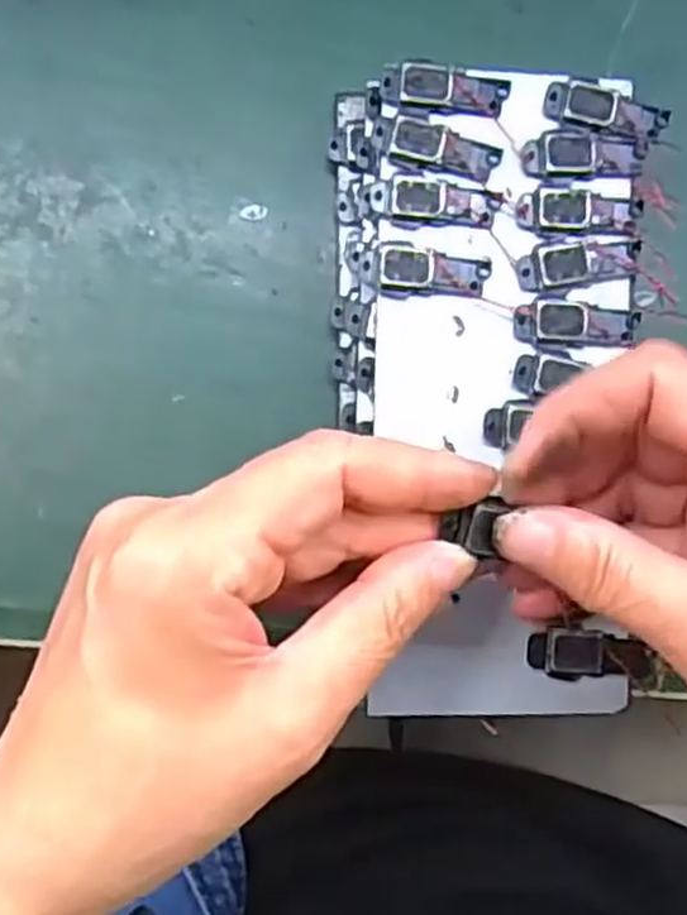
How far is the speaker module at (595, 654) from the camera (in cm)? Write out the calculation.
Endpoints: (525, 652), (650, 661)
True size ≈ 3.8 cm
Apparent size = √((650 - 525)² + (661 - 652)²) = 125 px
Focal length ≈ 930 px
Depth = focal length × true size / apparent size = 930 × 3.8 / 125 = 28.3 cm
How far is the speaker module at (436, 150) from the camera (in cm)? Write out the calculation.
Endpoints: (372, 130), (499, 164)
True size ≈ 4.1 cm
Apparent size = √((499 - 372)² + (164 - 130)²) = 131 px
Depth = focal length × true size / apparent size = 930 × 4.1 / 131 = 29.1 cm
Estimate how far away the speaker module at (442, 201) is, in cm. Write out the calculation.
Endpoints: (367, 194), (498, 210)
True size ≈ 4.1 cm
Apparent size = √((498 - 367)² + (210 - 194)²) = 132 px
Depth = focal length × true size / apparent size = 930 × 4.1 / 132 = 28.9 cm
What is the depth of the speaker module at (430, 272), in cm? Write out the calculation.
Endpoints: (352, 259), (490, 275)
True size ≈ 4.3 cm
Apparent size = √((490 - 352)² + (275 - 259)²) = 139 px
Depth = focal length × true size / apparent size = 930 × 4.3 / 139 = 28.8 cm
